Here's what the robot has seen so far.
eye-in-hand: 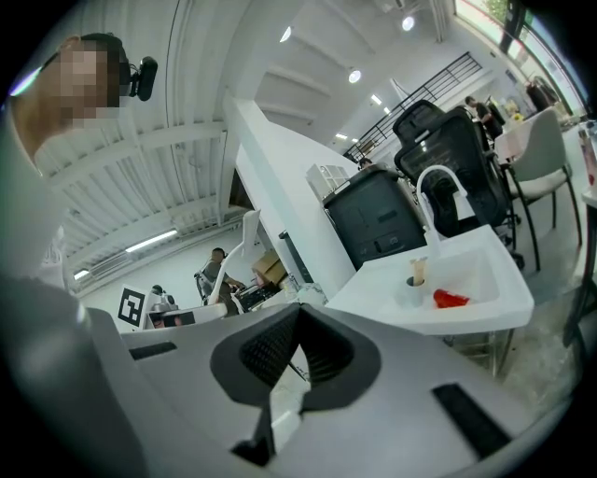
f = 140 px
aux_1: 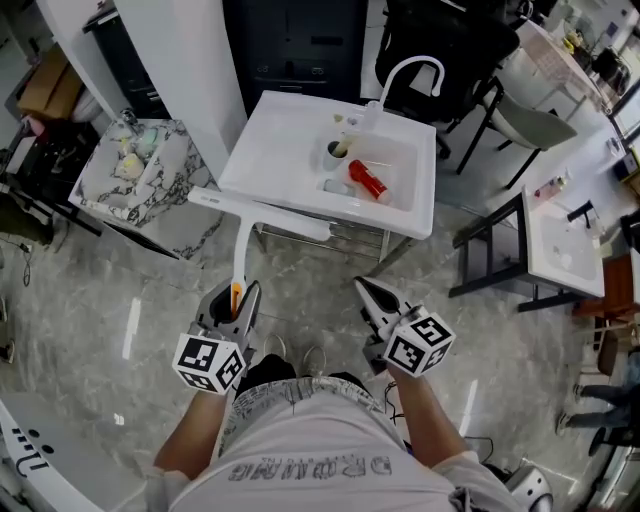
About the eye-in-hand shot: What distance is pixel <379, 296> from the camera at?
0.5 m

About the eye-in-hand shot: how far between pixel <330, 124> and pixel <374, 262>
5.8 m

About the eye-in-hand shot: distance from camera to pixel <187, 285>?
3.2 m

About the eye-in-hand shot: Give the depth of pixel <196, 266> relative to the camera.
3.5 m

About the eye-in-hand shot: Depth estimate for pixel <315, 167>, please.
2.3 m

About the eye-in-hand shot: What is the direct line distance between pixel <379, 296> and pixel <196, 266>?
4.4 m

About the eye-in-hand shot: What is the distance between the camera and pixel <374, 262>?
0.8 m

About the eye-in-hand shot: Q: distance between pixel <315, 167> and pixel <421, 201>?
2.1 m

